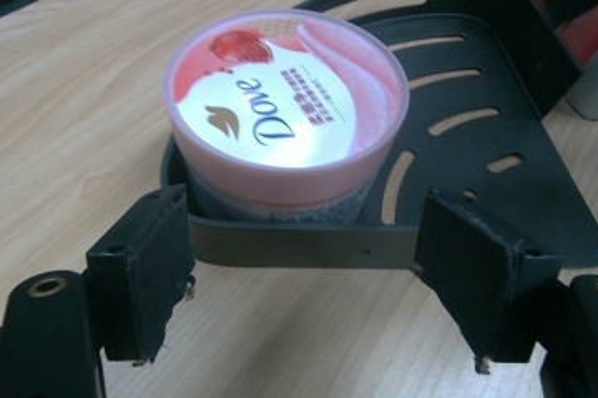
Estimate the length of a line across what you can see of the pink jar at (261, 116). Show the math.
Real size: about 8.5 cm
Edges: (171, 116), (404, 116)
Size in pixels = 404 - 171 = 233 px
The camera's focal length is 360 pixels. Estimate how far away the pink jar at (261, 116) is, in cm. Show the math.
Distance = focal length * real size / size in pixels = 360 * 8.5 / 233 = 13.1 cm
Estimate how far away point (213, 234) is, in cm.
14.9
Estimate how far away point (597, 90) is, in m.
0.223
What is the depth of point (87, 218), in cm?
18.9
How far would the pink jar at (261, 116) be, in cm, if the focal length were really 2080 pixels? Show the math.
Distance = focal length * real size / size in pixels = 2080 * 8.5 / 233 = 75.9 cm
